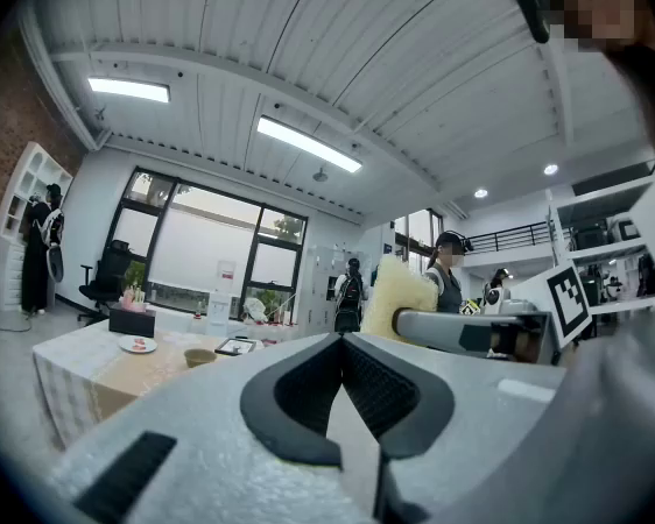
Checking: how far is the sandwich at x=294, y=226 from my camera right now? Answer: not in frame
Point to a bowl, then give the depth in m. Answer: x=199, y=358, 0.56 m
